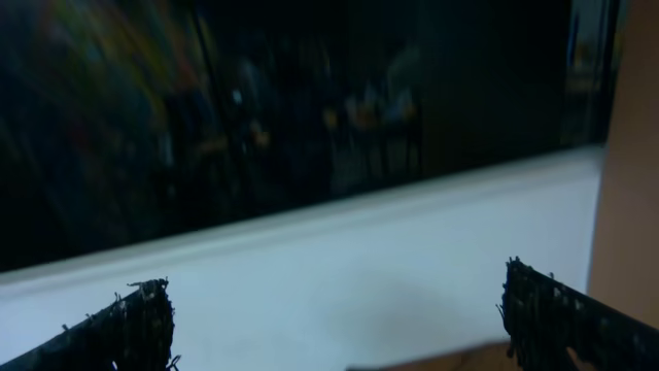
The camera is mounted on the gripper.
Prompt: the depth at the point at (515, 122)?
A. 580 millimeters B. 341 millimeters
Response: A. 580 millimeters

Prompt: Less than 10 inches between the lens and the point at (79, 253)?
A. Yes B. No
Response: B. No

